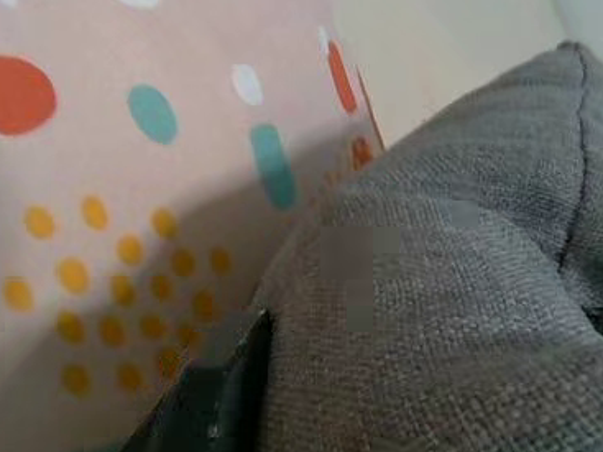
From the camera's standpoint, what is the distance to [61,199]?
14.7 cm

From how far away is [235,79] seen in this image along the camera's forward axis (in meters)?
0.198

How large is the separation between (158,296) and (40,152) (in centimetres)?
4.0

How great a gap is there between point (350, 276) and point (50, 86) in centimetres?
9.6

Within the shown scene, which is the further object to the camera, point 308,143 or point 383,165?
point 308,143

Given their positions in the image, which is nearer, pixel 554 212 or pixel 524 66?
pixel 554 212

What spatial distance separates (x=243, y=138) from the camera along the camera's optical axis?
0.194 m

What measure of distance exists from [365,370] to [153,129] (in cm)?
11.6

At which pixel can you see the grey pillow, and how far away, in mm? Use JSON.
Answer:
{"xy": [538, 419], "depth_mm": 55}

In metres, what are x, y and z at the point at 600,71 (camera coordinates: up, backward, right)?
(0.044, -0.182, 0.085)

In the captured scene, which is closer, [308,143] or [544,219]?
[544,219]

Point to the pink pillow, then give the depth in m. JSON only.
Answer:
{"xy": [43, 155], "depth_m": 0.147}

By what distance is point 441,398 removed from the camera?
0.061 meters

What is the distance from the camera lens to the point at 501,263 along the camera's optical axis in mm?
86

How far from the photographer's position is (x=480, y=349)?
0.216 feet

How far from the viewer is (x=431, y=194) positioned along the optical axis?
11.5 centimetres

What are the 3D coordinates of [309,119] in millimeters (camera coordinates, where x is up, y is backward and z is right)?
(35, -223, 3)

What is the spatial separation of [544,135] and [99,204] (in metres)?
0.098

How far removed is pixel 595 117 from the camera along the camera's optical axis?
0.481 ft
